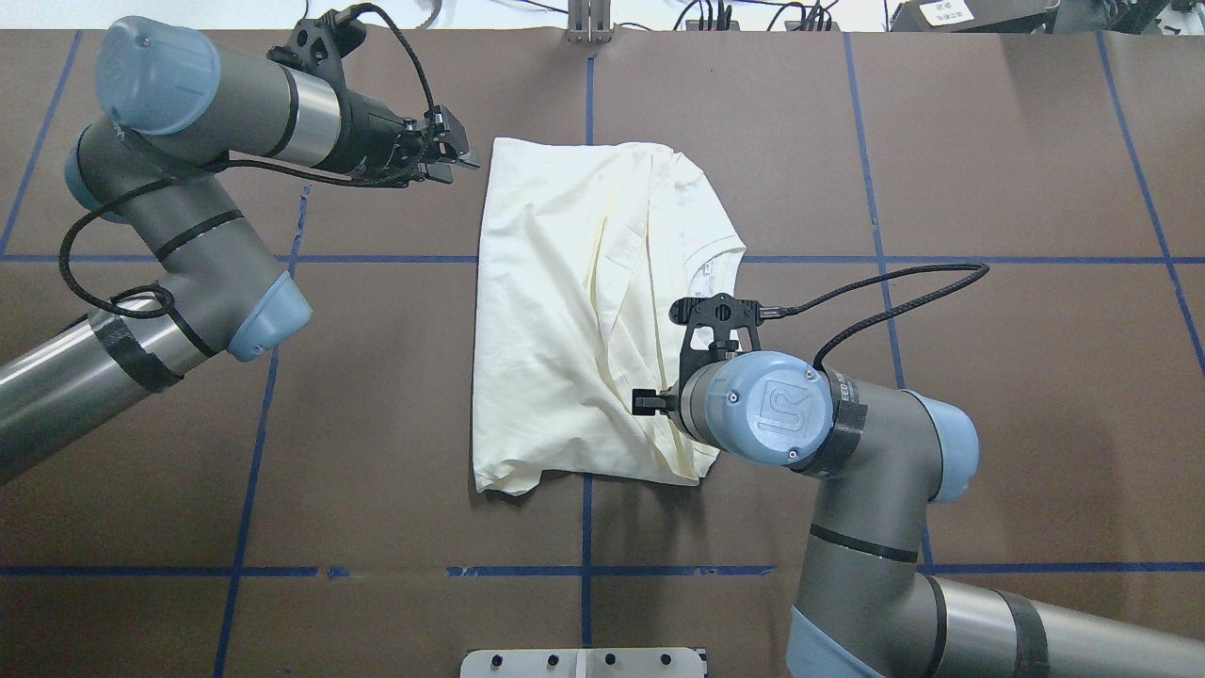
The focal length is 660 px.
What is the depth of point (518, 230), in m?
0.898
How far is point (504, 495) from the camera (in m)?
0.788
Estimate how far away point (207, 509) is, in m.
0.774
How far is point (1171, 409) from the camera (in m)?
0.833
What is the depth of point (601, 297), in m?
0.846
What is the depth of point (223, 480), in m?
0.789
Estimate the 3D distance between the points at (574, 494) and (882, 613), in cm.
40.9
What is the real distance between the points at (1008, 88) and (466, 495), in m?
0.994
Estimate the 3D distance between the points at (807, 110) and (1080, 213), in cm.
40.8
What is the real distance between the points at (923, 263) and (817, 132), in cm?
25.0
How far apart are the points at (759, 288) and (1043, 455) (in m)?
0.403
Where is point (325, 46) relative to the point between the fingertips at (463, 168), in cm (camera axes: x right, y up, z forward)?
-8.9, 6.8, -15.0
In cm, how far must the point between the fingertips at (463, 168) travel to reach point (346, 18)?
19.4
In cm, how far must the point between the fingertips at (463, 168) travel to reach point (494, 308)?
19.7
